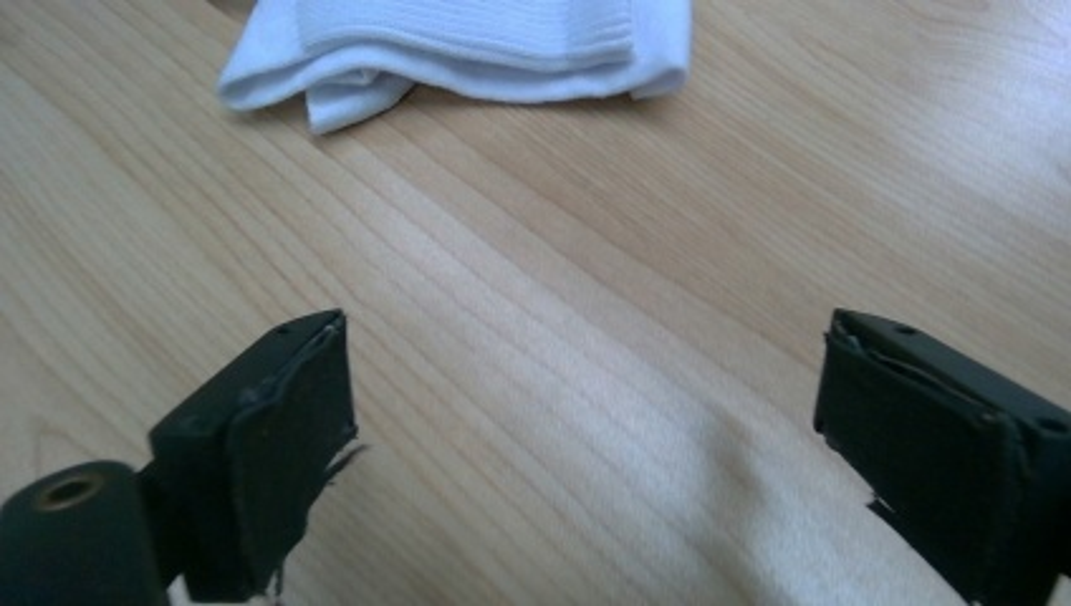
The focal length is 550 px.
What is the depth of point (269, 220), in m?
0.158
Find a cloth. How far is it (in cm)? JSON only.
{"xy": [514, 51], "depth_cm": 15.8}
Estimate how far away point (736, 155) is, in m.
0.161
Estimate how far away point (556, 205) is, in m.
0.156
